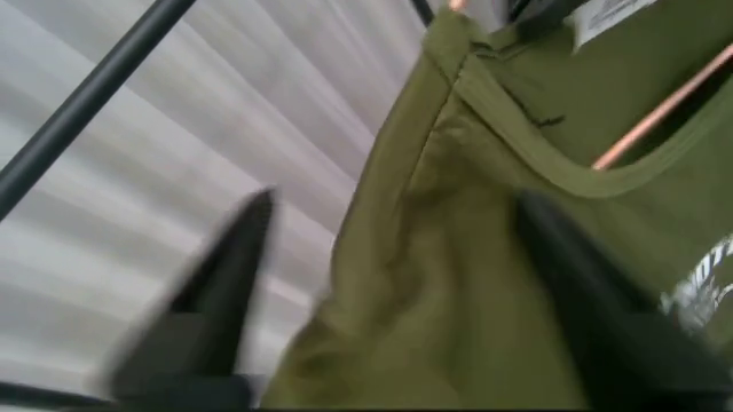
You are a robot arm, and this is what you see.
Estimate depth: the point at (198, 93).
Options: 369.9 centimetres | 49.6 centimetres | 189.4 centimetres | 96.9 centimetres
96.9 centimetres
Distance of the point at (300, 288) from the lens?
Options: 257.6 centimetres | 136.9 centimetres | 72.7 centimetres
136.9 centimetres
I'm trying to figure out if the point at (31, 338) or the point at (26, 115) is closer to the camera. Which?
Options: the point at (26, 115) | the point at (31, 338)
the point at (26, 115)
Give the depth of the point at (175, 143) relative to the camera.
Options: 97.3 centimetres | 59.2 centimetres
97.3 centimetres
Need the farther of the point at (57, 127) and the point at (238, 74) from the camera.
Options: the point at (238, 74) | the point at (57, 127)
the point at (238, 74)
